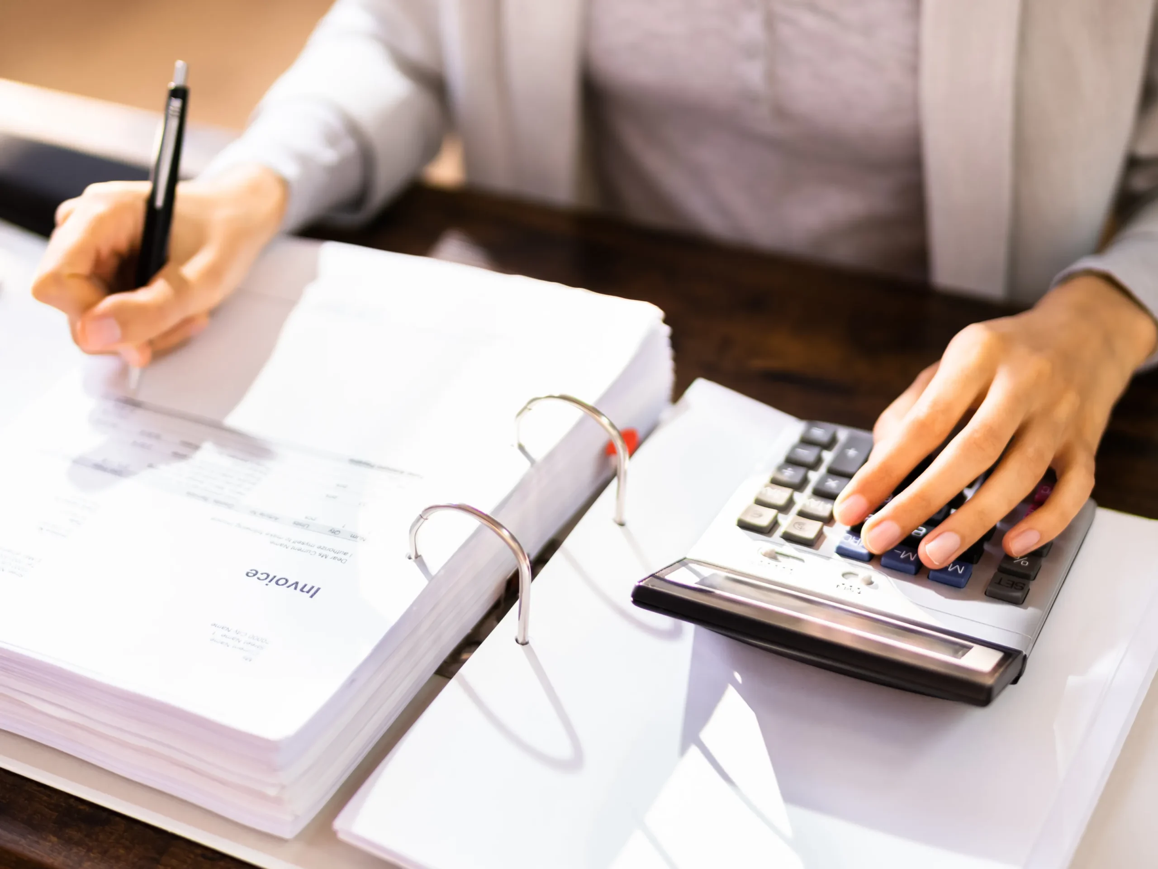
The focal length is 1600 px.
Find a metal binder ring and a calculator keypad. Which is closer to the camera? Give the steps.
Metal binder ring: pixel (505, 539), depth ≈ 52.5 cm
Calculator keypad: pixel (825, 482), depth ≈ 59.1 cm
Comparison: 52.5 < 59.1
Closer: metal binder ring
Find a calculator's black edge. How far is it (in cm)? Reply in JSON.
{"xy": [832, 652], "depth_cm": 50.9}
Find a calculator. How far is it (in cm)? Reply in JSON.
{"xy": [861, 591], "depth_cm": 54.1}
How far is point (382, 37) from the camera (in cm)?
90.6
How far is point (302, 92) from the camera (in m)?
0.84
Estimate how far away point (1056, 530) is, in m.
0.56
